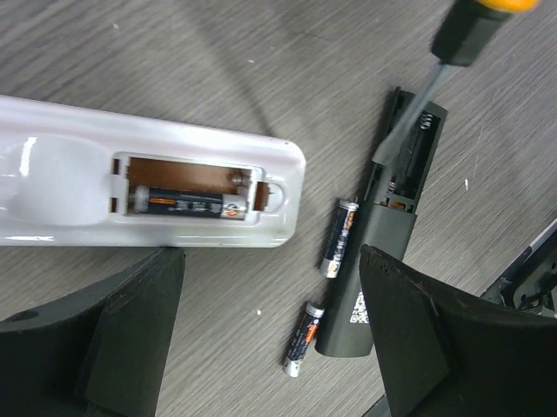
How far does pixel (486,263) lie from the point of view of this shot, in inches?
~10.1 in
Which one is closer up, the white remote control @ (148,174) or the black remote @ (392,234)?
the white remote control
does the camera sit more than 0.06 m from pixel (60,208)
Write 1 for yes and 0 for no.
1
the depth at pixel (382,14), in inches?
~6.6 in
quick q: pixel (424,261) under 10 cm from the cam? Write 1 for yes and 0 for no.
0
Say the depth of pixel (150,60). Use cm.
~13.1 cm
